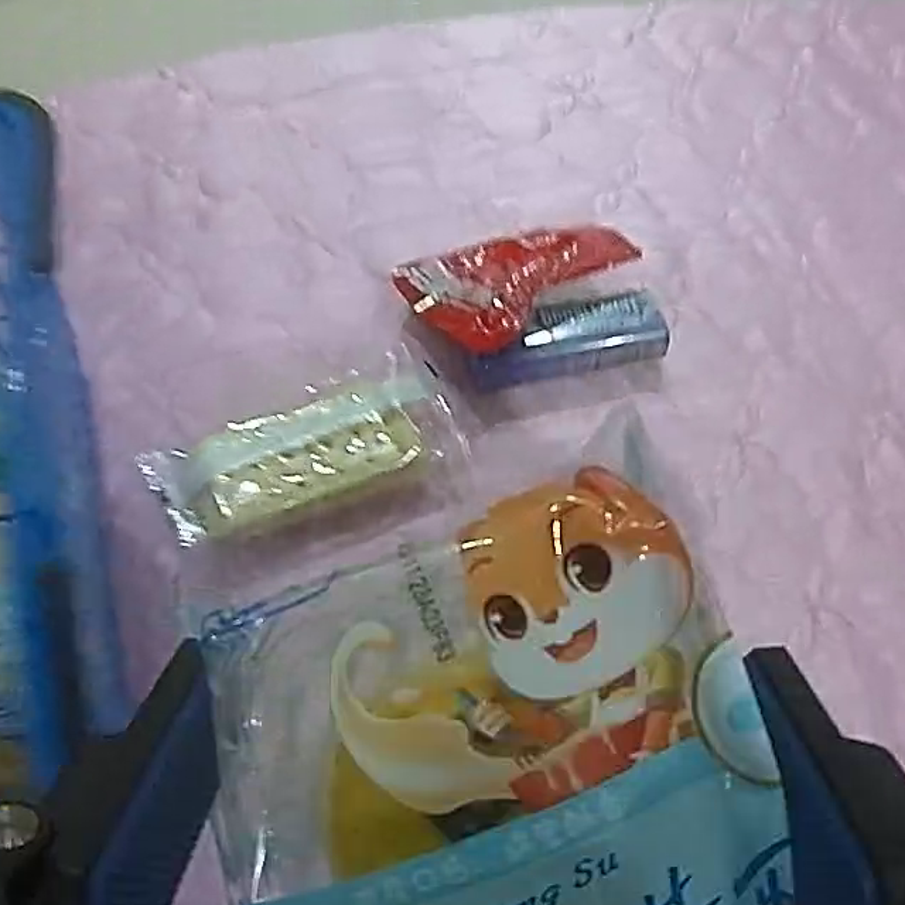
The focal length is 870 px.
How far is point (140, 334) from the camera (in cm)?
33.8
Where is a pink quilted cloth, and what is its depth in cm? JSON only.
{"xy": [846, 187], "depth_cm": 41.3}
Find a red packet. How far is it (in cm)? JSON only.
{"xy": [477, 296], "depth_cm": 32.9}
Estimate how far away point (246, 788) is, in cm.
9.6
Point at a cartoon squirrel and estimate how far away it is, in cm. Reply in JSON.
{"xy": [579, 576], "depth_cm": 9.9}
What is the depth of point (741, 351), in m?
0.35
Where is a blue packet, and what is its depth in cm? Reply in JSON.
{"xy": [501, 819], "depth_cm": 9.0}
